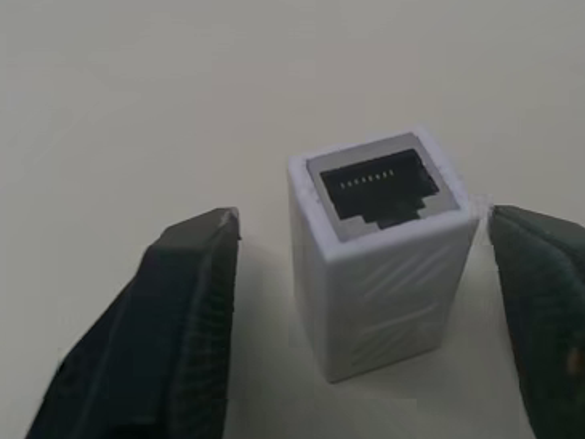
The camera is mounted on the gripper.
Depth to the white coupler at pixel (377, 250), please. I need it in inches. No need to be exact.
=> 3
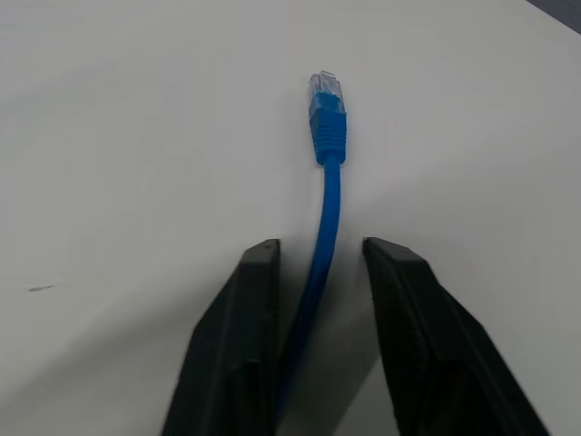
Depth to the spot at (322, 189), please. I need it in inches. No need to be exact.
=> 4
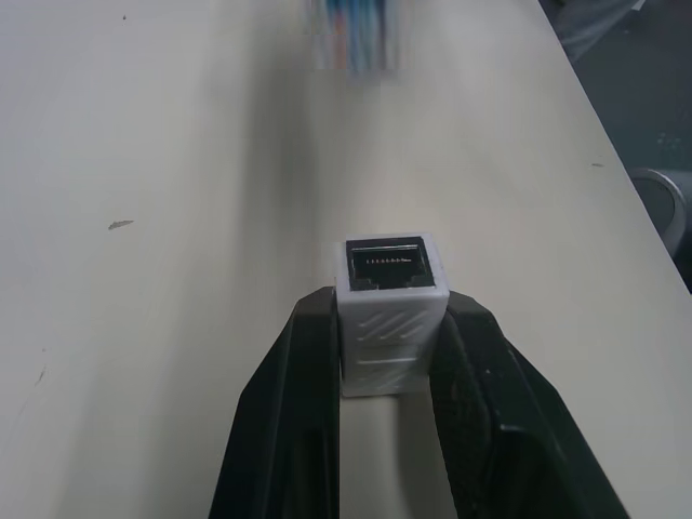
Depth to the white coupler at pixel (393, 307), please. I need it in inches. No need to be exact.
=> 3
